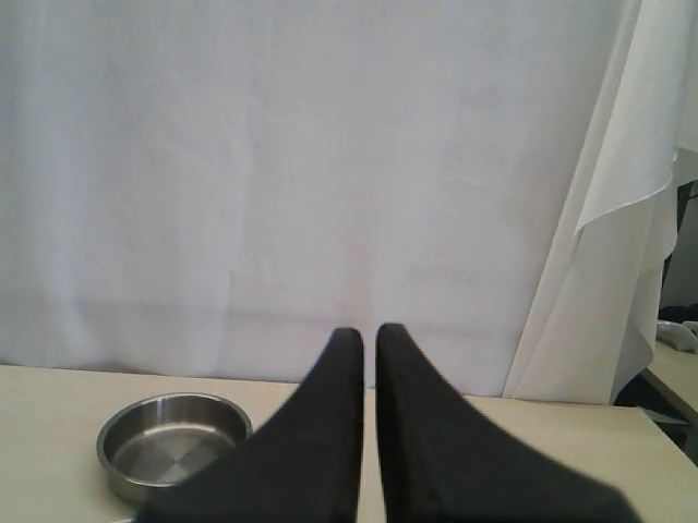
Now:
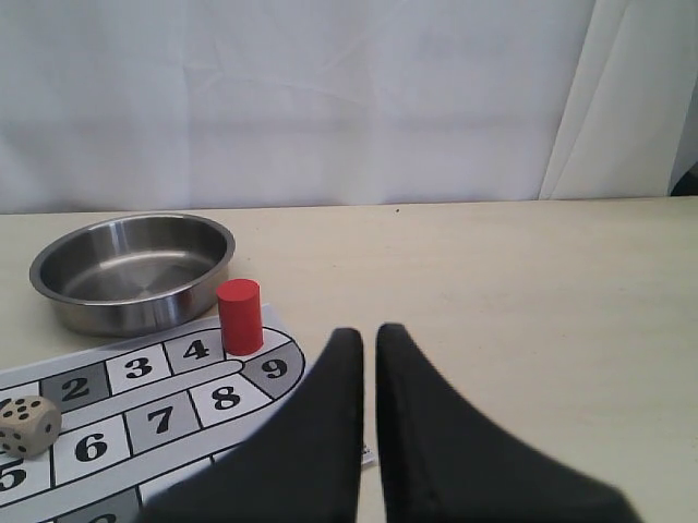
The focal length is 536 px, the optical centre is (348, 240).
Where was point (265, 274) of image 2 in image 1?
hidden
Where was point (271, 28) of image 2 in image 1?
[300, 252]
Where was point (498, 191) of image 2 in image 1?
[470, 386]
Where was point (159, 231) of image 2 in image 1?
[193, 407]
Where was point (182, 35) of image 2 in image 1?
[234, 251]
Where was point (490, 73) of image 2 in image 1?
[465, 298]
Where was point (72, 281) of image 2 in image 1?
[120, 448]
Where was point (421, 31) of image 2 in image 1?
[413, 263]
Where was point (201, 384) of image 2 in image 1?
out of view
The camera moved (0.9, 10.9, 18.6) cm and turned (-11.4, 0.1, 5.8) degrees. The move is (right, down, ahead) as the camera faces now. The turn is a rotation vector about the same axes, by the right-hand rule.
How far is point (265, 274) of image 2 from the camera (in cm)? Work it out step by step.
In image 1: hidden, so can't triangulate
Depth by eye ≈ 56.6 cm
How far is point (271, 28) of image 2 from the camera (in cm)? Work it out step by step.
In image 1: (300, 252)
Lens distortion: small
With the camera's turn undone = (300, 252) rotated by (11.4, -0.1, -5.8) degrees = (294, 149)
Parallax in y = 149 - 28 = 121 px
Pixels from centre = 149 - 240 = -91 px
Depth = (focal length · move down - pixels from centre · move ahead) / parallax = (536 · 10.9 - (-91) · 18.6) / 121 = (5842.4 - (-1692.6)) / 121 = 7535 / 121 = 62.3 cm
